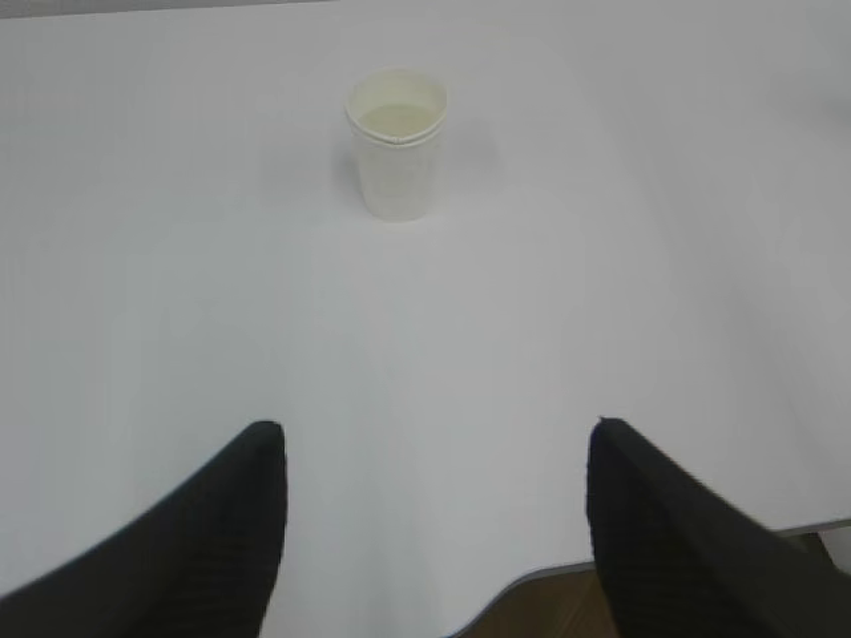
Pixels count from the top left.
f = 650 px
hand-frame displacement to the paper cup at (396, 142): left by 0.022 metres / up by 0.021 metres / forward by 0.308 metres
